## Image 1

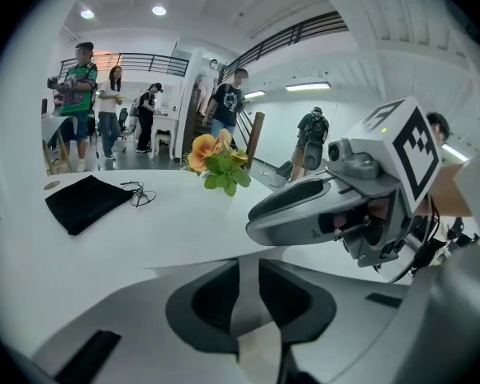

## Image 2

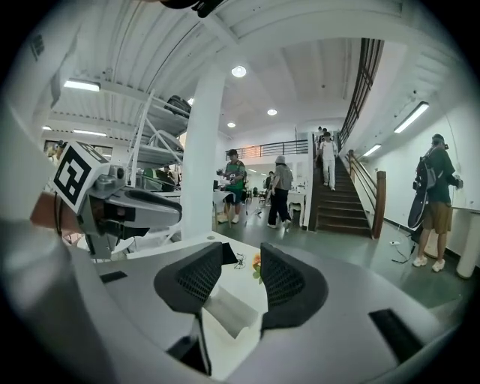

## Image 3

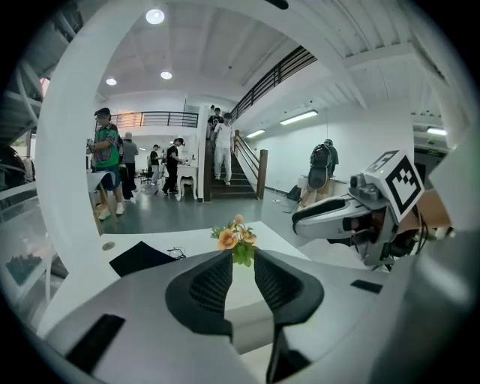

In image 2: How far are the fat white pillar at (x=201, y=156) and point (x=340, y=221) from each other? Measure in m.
approx. 2.821 m
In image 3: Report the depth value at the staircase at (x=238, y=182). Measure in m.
approx. 3.132 m
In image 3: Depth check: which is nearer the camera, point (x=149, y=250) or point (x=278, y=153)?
point (x=149, y=250)
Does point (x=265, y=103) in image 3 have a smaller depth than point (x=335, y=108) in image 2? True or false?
true
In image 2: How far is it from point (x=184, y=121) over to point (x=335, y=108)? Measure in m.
approx. 6.913 m
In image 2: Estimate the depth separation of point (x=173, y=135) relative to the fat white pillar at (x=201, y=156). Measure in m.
approx. 0.503 m
